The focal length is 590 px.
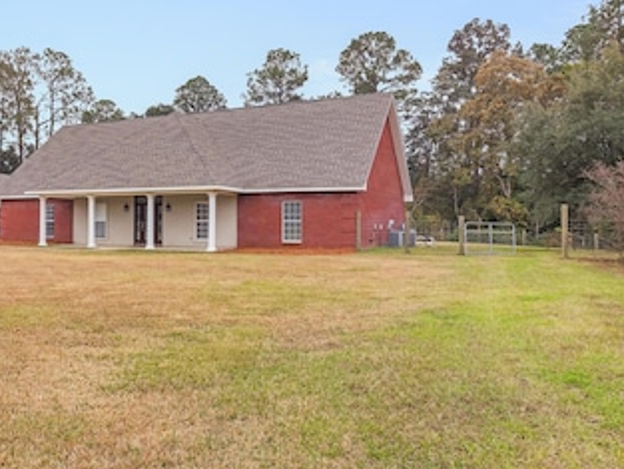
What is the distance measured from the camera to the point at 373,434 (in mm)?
3800

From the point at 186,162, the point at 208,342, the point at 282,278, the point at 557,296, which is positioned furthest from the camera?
the point at 186,162

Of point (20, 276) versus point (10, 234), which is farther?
point (10, 234)

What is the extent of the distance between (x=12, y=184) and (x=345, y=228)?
15555 mm

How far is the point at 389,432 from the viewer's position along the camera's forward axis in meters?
3.86

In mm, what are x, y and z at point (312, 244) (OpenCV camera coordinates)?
(-157, 335, 22156)

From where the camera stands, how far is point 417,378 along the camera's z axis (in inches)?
200

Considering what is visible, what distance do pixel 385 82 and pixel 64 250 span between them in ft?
110

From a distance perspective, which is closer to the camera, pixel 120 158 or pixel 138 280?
pixel 138 280

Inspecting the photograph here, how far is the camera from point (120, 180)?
22863 millimetres

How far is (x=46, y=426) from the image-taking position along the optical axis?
3.55 m

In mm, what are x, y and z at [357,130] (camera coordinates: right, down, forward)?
(1615, -4120, 23980)

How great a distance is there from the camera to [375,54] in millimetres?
48299

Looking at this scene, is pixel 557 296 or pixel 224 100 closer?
pixel 557 296

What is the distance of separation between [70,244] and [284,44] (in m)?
30.3

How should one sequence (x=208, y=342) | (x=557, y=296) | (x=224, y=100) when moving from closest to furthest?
(x=208, y=342) → (x=557, y=296) → (x=224, y=100)

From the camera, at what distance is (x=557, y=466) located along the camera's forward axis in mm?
3552

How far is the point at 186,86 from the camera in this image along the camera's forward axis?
173 ft

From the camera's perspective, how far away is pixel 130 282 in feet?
36.4

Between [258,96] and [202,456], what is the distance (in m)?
49.4

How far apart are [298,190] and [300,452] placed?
18.8m

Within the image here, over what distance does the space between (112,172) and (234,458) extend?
22053mm

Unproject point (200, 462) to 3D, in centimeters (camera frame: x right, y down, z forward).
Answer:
(-63, 124, 322)
